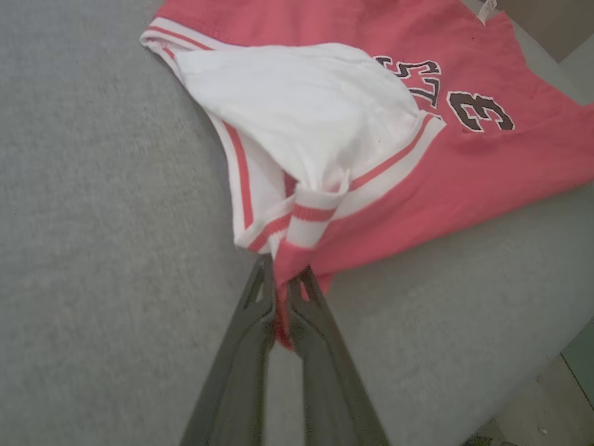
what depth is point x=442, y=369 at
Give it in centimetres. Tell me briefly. Around 17 centimetres.
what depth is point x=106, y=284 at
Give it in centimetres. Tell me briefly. Around 11 centimetres.
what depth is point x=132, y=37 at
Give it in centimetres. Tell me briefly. Around 16 centimetres.
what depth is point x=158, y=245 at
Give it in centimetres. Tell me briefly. Around 12 centimetres.
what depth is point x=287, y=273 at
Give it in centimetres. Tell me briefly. Around 9 centimetres.
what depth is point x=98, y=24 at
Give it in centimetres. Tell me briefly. Around 16 centimetres.
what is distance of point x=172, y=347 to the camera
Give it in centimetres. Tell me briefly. The depth is 11 centimetres.
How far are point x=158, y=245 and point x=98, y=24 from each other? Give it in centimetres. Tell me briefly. roughly 13 centimetres
